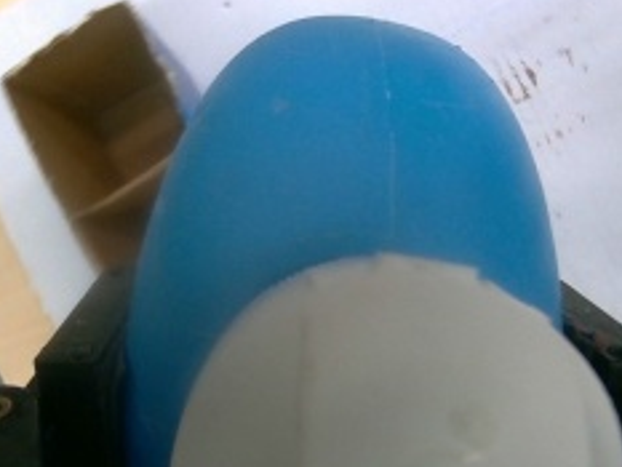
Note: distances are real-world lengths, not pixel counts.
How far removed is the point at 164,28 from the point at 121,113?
85 mm

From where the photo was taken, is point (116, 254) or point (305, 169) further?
point (116, 254)

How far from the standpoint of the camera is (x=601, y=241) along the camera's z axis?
20.44 inches

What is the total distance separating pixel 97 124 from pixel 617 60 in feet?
1.472

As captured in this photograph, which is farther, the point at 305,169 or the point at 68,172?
the point at 68,172

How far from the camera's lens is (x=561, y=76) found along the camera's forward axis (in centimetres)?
51.2

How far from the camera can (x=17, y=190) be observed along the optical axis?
53.2cm

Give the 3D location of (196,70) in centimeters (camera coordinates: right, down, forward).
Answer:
(-10.3, -14.5, 51.6)

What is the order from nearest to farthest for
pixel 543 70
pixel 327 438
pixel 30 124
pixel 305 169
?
pixel 327 438
pixel 305 169
pixel 30 124
pixel 543 70

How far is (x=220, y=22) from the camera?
51.4 cm

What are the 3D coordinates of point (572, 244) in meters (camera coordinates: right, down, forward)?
(0.225, 0.010, 0.520)

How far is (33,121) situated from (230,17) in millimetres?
212

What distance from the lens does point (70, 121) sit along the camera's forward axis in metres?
0.453

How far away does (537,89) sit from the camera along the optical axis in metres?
0.513

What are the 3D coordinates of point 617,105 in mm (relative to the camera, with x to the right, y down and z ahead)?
(257, -107, 513)

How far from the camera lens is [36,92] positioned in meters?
0.389

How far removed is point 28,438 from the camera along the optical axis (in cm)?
6.1

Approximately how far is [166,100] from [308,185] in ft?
1.540

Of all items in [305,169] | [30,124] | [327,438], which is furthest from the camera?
[30,124]

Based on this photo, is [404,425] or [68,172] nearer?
[404,425]

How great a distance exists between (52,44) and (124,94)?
141 millimetres

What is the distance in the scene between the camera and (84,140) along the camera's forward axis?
0.462m

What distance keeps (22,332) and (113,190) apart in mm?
198
